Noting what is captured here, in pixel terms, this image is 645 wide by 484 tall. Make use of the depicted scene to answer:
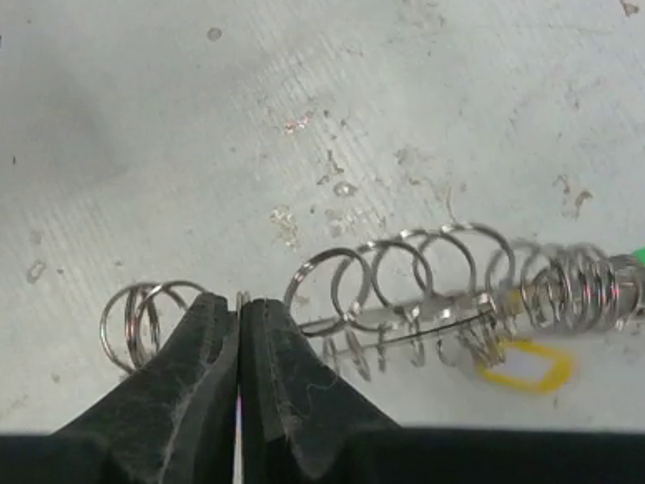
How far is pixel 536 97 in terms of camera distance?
35.0 cm

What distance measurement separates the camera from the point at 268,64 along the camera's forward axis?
34.9cm

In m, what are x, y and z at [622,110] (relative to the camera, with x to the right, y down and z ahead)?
(0.140, -0.062, 0.351)

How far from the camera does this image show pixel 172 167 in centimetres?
34.4

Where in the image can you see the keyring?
[418,293]

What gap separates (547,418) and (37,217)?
10.13 inches

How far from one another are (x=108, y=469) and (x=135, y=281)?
31.0 centimetres

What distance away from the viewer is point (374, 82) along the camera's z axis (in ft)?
1.145

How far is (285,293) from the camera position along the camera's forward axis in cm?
34.1

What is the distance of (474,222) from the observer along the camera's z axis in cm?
34.5

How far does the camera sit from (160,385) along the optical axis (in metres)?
0.093

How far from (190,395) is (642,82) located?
12.75 inches

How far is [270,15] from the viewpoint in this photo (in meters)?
0.350

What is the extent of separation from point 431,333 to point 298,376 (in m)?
0.248

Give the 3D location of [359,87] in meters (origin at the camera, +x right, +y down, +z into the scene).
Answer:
(0.017, -0.074, 0.349)
